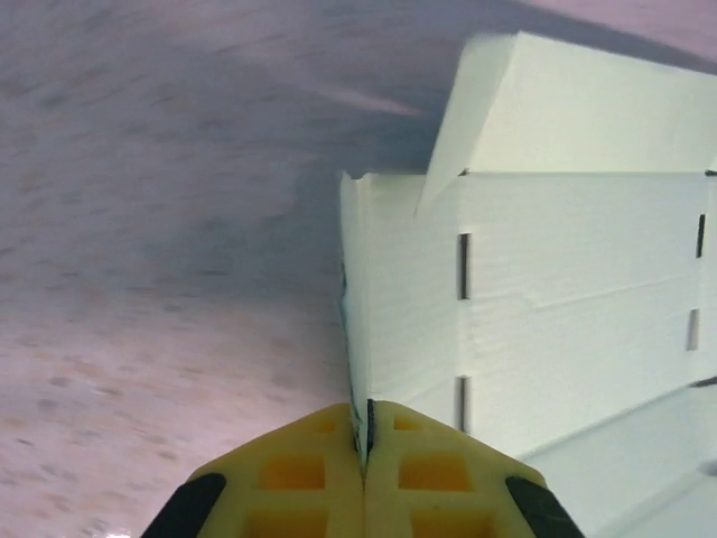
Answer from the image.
Query: What's the distance to the point at <92, 332> from the camera position?
A: 0.126 meters
B: 0.585 meters
C: 0.058 meters
D: 0.271 meters
Result: A
Query: Find the depth of the point at <272, 111>.
A: 0.140 meters
B: 0.032 meters
C: 0.067 meters
D: 0.015 meters
Result: A
Query: Give the 3D distance separating the point at <290, 226> and the point at <92, 332>.
A: 0.260 meters
B: 0.131 meters
C: 0.066 meters
D: 0.033 meters
Result: C
Query: What depth does the camera see the point at <309, 361> at?
A: 0.074 meters
B: 0.148 meters
Result: B
